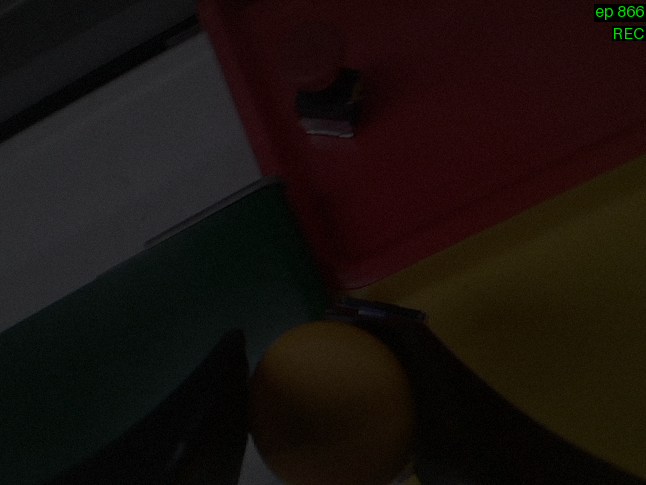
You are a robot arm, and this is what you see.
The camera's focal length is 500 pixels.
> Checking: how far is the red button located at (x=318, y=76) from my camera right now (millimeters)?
263 millimeters.
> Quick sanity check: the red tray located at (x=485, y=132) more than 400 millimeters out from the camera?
No.
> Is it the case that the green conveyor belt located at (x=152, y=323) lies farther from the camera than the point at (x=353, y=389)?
Yes.
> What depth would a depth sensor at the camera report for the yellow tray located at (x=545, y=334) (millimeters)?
277 millimeters.
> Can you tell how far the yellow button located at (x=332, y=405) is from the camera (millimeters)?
97 millimeters.
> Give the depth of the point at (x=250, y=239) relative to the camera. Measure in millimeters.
255 millimeters.
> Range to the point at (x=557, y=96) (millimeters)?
306 millimeters.
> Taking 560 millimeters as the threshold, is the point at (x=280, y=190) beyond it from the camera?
No.
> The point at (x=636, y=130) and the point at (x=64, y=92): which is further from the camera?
The point at (x=64, y=92).
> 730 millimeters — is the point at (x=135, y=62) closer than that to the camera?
Yes.
